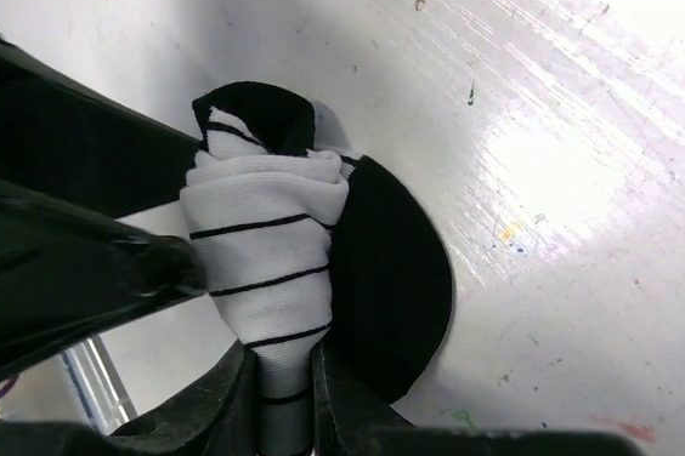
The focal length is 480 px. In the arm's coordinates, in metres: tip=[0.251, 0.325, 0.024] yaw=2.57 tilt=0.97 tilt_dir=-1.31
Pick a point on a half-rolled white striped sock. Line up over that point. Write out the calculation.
Half-rolled white striped sock: pixel (262, 210)
Going straight down, the gripper lands at: (321, 327)
Error right in the picture ≈ 0.013 m (as if seen from straight overhead; perspective puts the point's pixel left of the landing spot)
Error up in the picture ≈ 0.043 m
Picture right, in the arm's axes = (cos(yaw), sin(yaw)) = (cos(2.57), sin(2.57)) = (-0.841, 0.541)
Picture up, in the arm's axes = (-sin(yaw), cos(yaw)) = (-0.541, -0.841)
Move = error right * picture right + error up * picture up = 0.013 * (-0.841, 0.541) + 0.043 * (-0.541, -0.841) = (-0.034, -0.029) m
Target = tip + move = (0.251, 0.325) + (-0.034, -0.029) = (0.217, 0.296) m
Length of the move = sqrt((-0.034)^2 + (-0.029)^2) = 0.045 m
Already lined up (within 0.02 m)? 0.045 >= 0.02, so no
